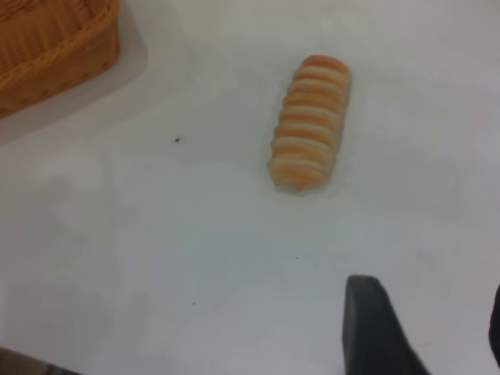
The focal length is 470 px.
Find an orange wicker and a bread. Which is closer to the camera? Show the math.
Orange wicker: pixel (58, 43), depth ~ 52.2 cm
Bread: pixel (308, 133), depth ~ 44.9 cm
Depths: 44.9 < 52.2
Answer: bread
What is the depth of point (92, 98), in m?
0.54
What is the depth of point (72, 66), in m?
0.52
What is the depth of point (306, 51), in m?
0.54
